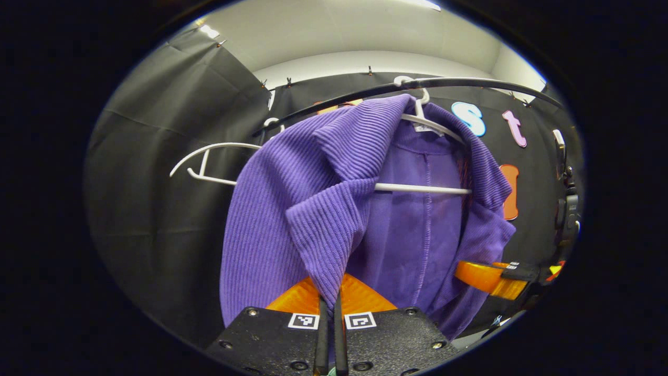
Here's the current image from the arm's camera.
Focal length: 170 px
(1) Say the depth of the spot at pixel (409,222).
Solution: About 0.174 meters.
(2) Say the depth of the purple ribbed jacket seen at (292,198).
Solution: About 0.116 meters.
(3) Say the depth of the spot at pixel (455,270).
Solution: About 0.153 meters.
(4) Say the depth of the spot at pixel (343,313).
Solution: About 0.069 meters.
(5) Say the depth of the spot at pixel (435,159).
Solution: About 0.186 meters.
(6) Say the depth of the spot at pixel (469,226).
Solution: About 0.164 meters.
